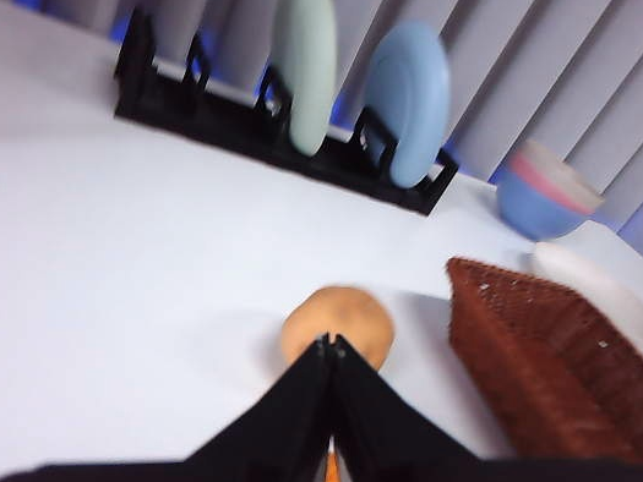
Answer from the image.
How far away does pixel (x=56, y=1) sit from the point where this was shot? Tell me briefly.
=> The z-distance from the camera to pixel (x=56, y=1) is 68.4 centimeters.
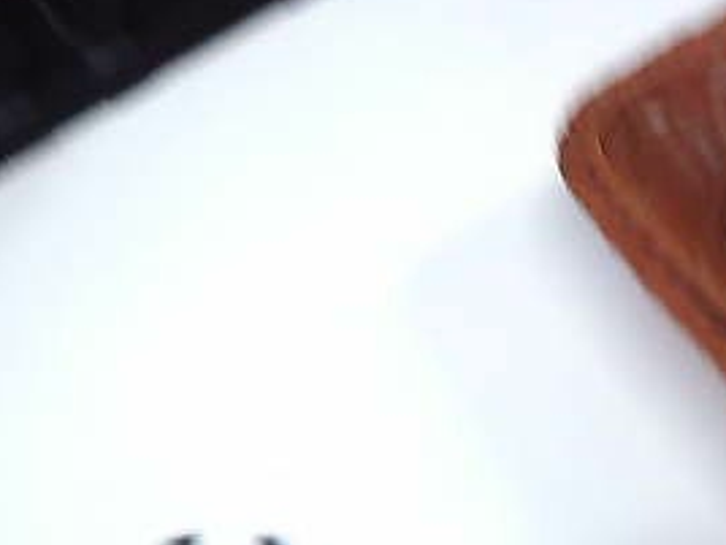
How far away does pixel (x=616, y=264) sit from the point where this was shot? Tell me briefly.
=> The z-distance from the camera to pixel (x=616, y=264) is 43.8 centimeters.
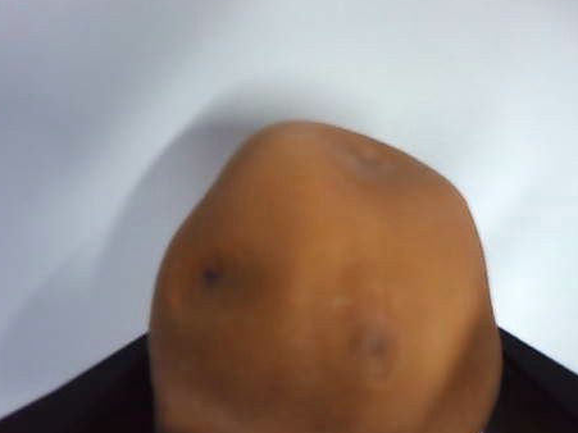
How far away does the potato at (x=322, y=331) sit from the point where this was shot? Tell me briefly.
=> The z-distance from the camera to the potato at (x=322, y=331) is 7.5 centimeters.
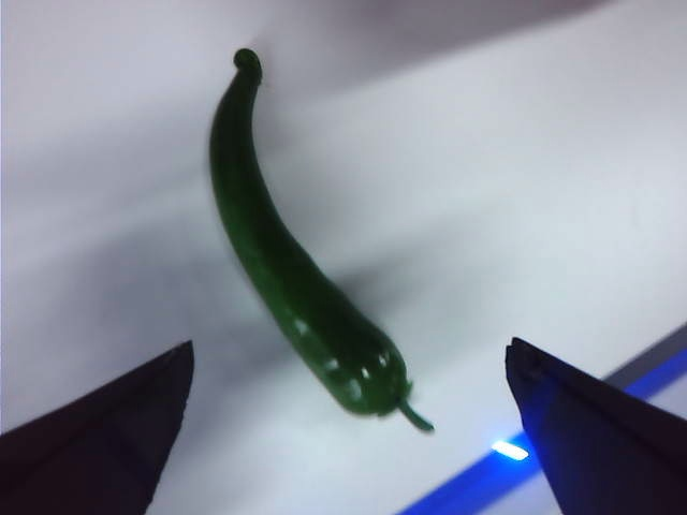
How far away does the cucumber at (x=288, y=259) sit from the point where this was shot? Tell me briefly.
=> The z-distance from the camera to the cucumber at (x=288, y=259) is 18.0 centimeters.
